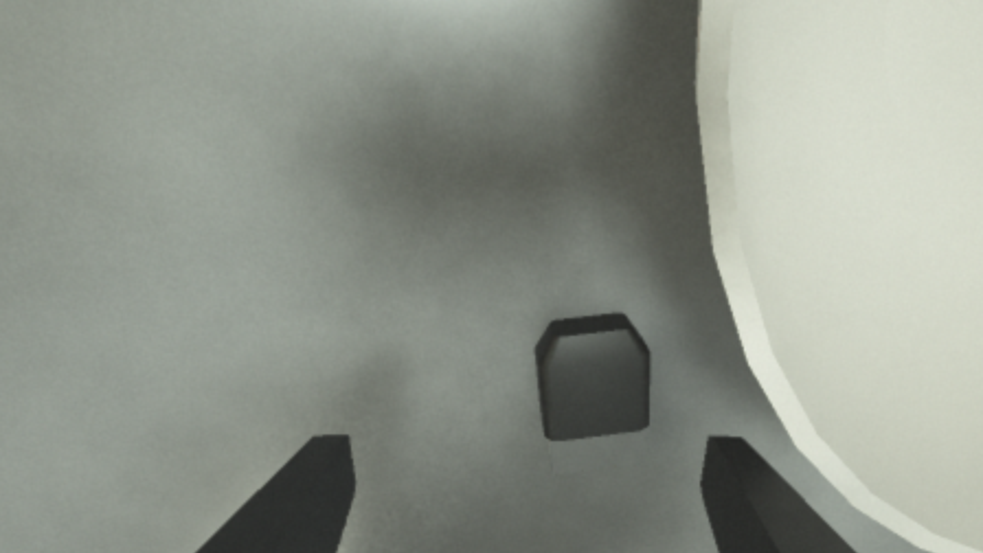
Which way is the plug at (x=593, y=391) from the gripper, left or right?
right
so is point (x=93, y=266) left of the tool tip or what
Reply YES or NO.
YES
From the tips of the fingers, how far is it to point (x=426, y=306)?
2.1 inches
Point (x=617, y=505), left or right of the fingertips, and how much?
right 0.9 inches
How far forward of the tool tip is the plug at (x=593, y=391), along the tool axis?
1.6 inches
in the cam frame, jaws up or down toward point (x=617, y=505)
down
